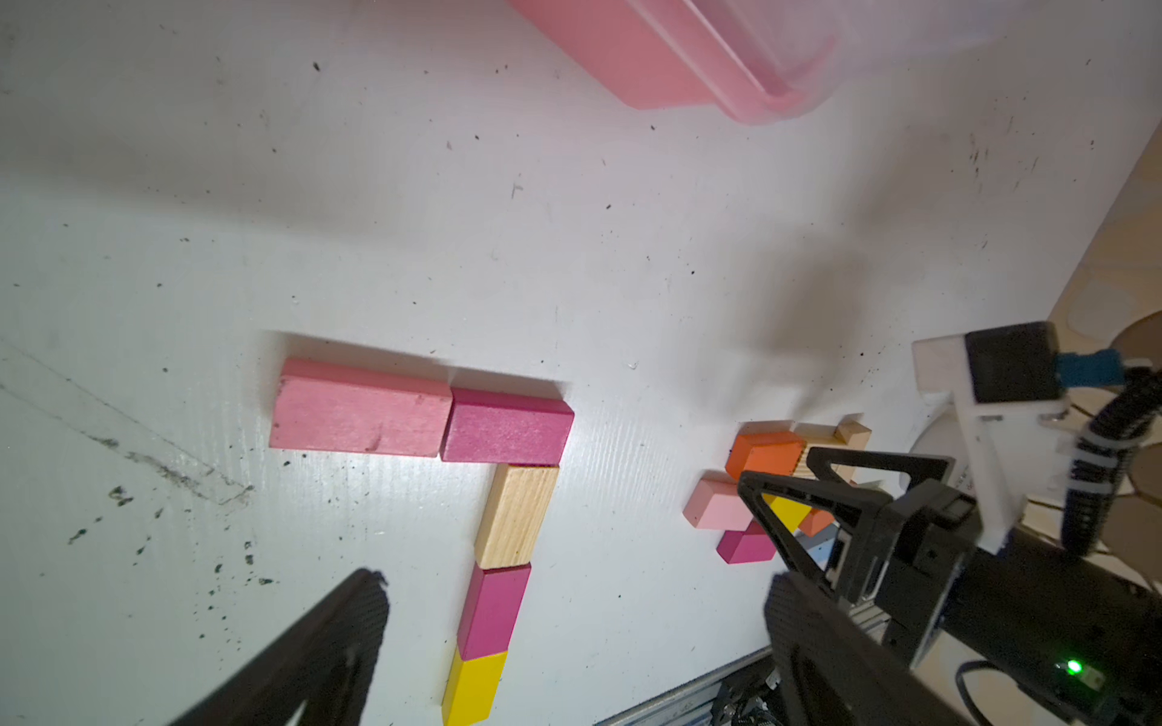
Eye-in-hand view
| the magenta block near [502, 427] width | 3.1 cm |
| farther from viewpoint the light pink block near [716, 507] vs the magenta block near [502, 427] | The light pink block |
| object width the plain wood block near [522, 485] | 3.1 cm |
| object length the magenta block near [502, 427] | 5.8 cm |
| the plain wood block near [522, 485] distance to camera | 20.6 cm |
